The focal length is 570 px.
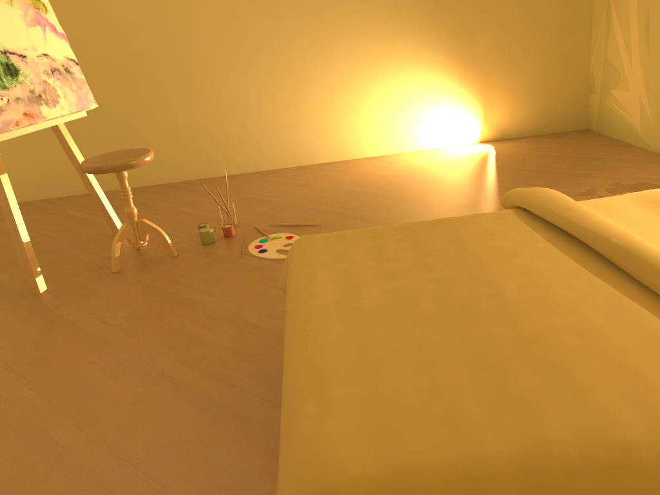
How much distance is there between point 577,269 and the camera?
1358 millimetres

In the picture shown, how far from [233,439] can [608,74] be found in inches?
154

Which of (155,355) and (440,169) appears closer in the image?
(155,355)

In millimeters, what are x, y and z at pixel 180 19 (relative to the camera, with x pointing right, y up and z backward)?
(-1084, 1648, -4135)

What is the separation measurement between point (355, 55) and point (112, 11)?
1.78 m

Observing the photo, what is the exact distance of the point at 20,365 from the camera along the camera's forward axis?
2.11 m

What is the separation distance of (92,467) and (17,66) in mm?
2158

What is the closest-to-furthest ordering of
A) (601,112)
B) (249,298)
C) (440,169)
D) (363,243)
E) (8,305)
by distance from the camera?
1. (363,243)
2. (249,298)
3. (8,305)
4. (440,169)
5. (601,112)

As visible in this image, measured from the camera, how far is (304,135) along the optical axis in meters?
4.49

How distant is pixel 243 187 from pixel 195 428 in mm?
2683

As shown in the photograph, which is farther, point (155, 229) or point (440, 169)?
point (440, 169)

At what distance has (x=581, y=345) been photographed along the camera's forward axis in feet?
3.51

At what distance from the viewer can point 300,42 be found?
167 inches

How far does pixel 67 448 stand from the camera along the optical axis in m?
1.63

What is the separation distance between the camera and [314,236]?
1.77 meters

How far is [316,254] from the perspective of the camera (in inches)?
64.5

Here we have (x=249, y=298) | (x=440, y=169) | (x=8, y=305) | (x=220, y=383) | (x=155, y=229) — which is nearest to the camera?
(x=220, y=383)

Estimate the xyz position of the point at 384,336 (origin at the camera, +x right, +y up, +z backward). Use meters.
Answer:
(0.11, -0.18, -1.18)

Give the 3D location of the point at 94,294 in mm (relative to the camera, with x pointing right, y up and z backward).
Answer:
(-1088, -219, -2639)

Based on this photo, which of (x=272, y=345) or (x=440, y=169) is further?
(x=440, y=169)

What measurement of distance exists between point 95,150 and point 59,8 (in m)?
1.02

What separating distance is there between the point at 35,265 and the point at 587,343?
252cm

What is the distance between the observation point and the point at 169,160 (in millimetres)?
4499
